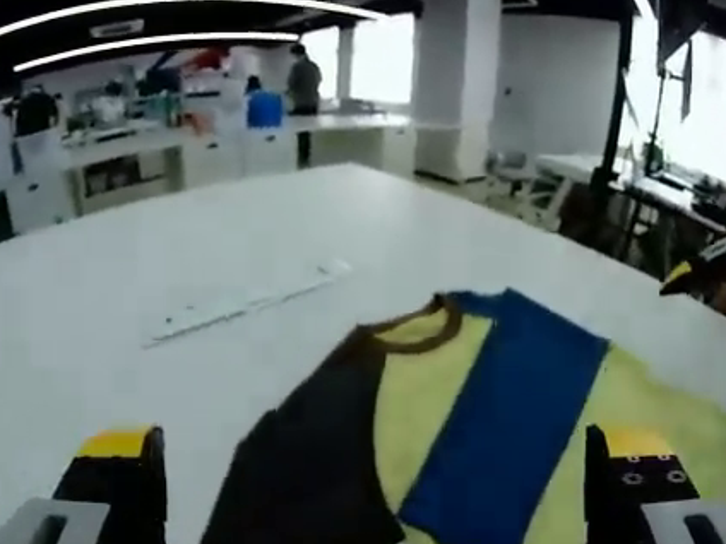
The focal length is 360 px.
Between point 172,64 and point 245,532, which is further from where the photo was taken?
point 172,64

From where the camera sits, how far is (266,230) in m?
0.620

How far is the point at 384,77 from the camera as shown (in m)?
5.099

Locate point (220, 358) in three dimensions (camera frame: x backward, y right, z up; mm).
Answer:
(-329, -140, -84)

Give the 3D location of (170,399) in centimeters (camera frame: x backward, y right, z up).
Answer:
(-27.4, -17.0, -11.1)

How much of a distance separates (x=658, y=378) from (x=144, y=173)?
16.301 ft

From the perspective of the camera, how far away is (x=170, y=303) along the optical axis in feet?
1.329

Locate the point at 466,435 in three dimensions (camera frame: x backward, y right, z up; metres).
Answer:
(-0.256, 0.081, -0.128)

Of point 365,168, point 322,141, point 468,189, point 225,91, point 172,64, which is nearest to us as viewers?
point 365,168

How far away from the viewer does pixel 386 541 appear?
179mm

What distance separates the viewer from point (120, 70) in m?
4.253

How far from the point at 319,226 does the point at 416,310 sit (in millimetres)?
295

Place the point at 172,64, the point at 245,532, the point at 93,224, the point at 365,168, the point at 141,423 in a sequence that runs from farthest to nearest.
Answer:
1. the point at 172,64
2. the point at 365,168
3. the point at 93,224
4. the point at 141,423
5. the point at 245,532

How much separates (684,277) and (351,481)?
0.372 metres

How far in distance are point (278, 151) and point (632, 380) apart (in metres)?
2.408

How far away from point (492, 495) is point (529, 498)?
3.0cm

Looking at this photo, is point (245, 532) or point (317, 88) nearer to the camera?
point (245, 532)

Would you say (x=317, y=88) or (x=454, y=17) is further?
(x=317, y=88)

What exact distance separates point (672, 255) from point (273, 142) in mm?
2540

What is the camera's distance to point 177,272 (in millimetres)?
473

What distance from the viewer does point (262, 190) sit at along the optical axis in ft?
2.806

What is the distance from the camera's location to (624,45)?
0.556m

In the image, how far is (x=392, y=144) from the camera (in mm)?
3001
